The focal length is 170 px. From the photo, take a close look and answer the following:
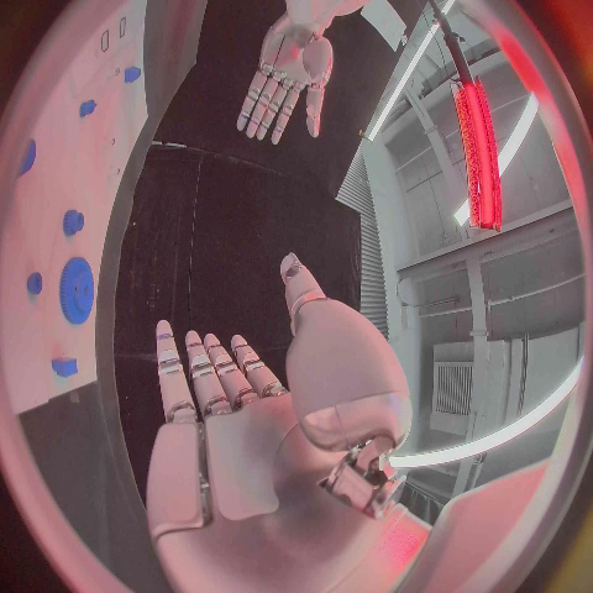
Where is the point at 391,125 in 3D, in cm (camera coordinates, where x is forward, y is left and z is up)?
(183.0, -158.4, 217.2)

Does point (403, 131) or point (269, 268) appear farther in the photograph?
point (403, 131)

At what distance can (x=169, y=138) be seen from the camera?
1.844 ft

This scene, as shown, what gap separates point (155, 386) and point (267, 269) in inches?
27.43

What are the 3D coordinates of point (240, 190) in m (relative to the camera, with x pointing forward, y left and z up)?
(0.762, 0.260, 0.429)

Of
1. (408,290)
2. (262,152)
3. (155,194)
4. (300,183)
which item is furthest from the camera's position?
(408,290)

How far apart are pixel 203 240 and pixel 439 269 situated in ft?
7.542

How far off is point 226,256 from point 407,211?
258.1 centimetres

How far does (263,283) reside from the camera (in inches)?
32.02

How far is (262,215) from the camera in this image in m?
0.813

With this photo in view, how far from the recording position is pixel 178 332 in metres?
0.639

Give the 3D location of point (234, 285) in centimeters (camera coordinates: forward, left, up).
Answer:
(75.3, 26.8, 3.7)

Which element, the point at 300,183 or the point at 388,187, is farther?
the point at 388,187

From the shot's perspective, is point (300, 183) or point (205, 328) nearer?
point (205, 328)

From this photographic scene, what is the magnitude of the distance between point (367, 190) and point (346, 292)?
3.600 ft

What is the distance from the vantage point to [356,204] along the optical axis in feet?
4.562

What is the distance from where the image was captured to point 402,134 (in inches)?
71.49

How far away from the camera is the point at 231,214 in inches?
29.36

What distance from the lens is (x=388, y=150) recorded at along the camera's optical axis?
2.043 metres

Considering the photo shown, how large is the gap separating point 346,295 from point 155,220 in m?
1.115

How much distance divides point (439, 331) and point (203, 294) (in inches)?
98.17

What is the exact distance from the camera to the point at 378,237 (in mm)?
1526

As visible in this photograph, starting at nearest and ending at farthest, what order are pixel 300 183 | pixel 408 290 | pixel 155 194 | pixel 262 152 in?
pixel 155 194
pixel 262 152
pixel 300 183
pixel 408 290
